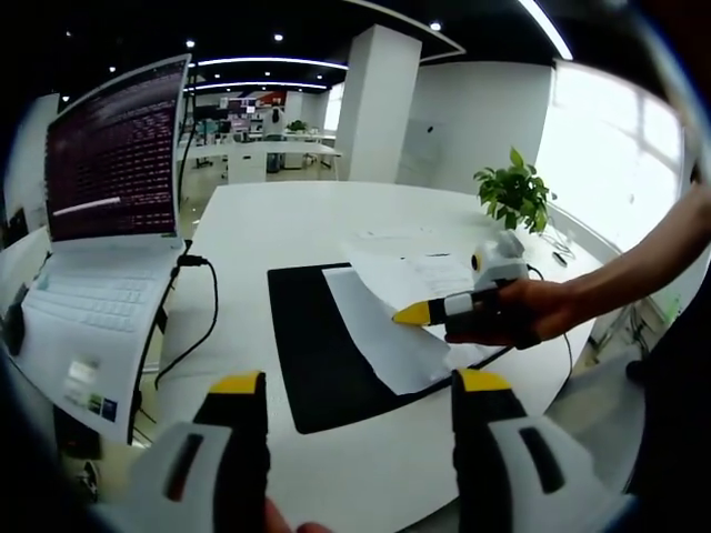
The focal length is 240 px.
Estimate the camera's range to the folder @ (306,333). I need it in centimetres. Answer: approx. 33.7 centimetres
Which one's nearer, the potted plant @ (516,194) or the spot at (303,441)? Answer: the spot at (303,441)
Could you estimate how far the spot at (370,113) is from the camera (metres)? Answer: approx. 2.447 metres
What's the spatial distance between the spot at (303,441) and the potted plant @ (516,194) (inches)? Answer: approx. 42.1 inches
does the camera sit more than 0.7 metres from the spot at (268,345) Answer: no
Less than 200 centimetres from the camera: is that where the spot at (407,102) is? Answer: no
